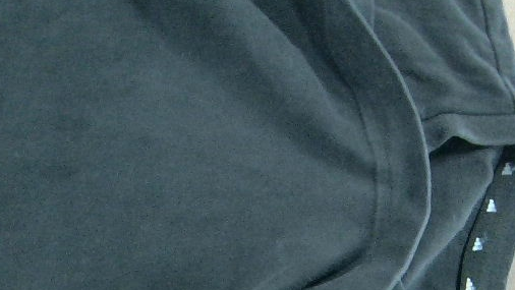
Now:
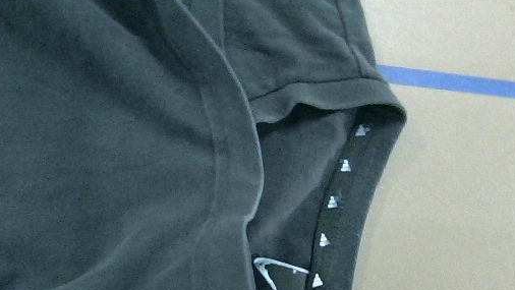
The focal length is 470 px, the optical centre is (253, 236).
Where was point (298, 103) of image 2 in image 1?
[454, 136]
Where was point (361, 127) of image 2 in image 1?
[508, 166]
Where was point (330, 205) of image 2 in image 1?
[475, 247]
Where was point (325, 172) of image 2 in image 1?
[472, 211]
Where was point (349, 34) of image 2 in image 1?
[501, 65]
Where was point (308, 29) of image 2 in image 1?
[464, 56]
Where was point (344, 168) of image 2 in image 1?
[490, 208]
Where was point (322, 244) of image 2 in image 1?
out of view
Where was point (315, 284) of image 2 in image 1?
out of view
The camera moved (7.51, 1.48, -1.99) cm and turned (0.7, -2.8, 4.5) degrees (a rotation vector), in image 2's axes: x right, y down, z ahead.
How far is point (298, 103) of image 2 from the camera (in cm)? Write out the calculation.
Same point in image 1: (454, 136)
Lens distortion: small
With the camera's turn undone = (454, 136) rotated by (-0.7, 2.8, -4.5) degrees = (473, 123)
Parallax in x = 473 - 298 = 175 px
Pixels from centre = 473 - 253 = 220 px
Depth = (focal length * move right - pixels from centre * move ahead) / parallax = (470 * 7.51 - 220 * (-1.99)) / 175 = (3529.7 - (-437.8)) / 175 = 3967.5 / 175 = 22.7 cm
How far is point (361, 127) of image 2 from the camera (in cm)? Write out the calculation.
Same point in image 1: (508, 166)
Lens distortion: small
With the camera's turn undone = (508, 166) rotated by (-0.7, 2.8, -4.5) degrees = (532, 149)
Parallax in x = 532 - 361 = 171 px
Pixels from centre = 532 - 253 = 279 px
Depth = (focal length * move right - pixels from centre * move ahead) / parallax = (470 * 7.51 - 279 * (-1.99)) / 171 = (3529.7 - (-555.21)) / 171 = 4084.91 / 171 = 23.9 cm
